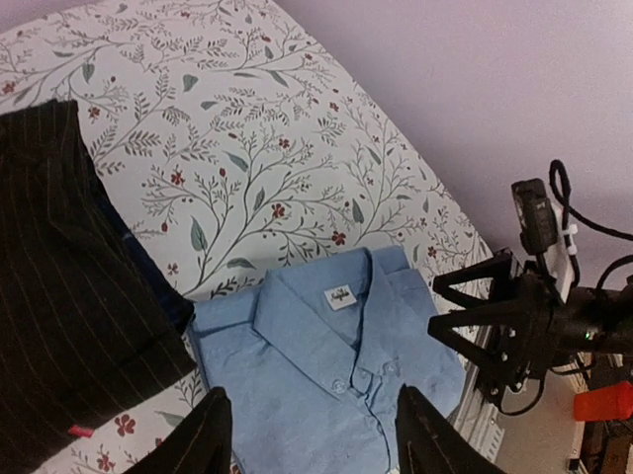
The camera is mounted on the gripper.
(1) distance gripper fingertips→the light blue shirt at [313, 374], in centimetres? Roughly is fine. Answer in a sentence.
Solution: Measured at the fingertips, my distance to the light blue shirt at [313, 374] is 18 centimetres.
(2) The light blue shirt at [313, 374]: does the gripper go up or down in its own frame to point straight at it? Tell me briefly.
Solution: You'd move down.
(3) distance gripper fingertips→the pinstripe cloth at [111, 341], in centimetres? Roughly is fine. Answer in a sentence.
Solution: Measured at the fingertips, my distance to the pinstripe cloth at [111, 341] is 10 centimetres.
